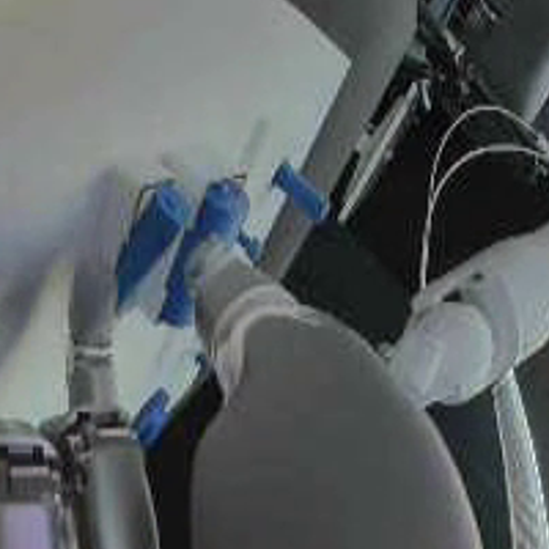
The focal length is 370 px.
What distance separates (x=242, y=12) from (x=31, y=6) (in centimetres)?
9.7

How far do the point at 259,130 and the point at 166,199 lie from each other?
114 mm

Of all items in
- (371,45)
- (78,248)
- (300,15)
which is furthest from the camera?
(371,45)

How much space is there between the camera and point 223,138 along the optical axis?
18.5 cm

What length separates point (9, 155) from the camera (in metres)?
0.077

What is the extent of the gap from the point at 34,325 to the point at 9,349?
0.040ft

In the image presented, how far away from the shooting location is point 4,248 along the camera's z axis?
0.287 feet

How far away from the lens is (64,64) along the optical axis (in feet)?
0.270

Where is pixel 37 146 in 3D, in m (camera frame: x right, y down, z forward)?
(-0.061, -0.031, 0.085)

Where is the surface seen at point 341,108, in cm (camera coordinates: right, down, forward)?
(7.9, -14.6, 41.1)

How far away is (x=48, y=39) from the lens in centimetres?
7.4

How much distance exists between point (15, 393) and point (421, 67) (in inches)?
38.68

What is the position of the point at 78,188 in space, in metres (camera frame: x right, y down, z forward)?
(-0.061, -0.025, 0.107)

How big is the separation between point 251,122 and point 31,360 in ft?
0.493

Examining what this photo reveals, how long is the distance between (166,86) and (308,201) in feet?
0.527

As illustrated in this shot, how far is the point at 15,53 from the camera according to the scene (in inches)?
2.66

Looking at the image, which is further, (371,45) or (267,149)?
(371,45)

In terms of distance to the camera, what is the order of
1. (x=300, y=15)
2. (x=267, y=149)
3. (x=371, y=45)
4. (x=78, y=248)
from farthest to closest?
(x=371, y=45) → (x=267, y=149) → (x=300, y=15) → (x=78, y=248)

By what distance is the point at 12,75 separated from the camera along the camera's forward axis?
2.72 inches

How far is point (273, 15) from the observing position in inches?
6.65

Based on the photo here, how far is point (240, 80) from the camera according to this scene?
0.564 ft
